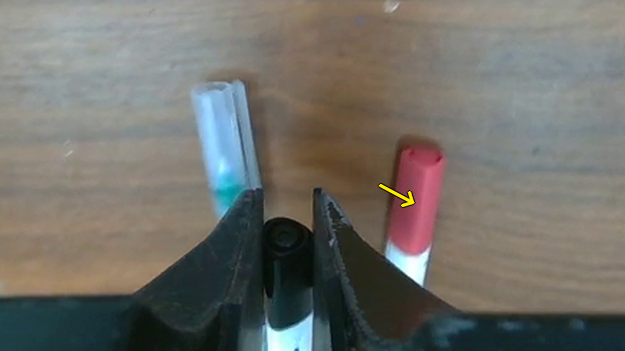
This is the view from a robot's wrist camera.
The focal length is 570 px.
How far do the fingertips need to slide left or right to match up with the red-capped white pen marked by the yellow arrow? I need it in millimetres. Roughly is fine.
Should be 35 millimetres to the right.
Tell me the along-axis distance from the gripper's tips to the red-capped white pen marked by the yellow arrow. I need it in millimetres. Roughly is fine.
Around 6 millimetres to go.
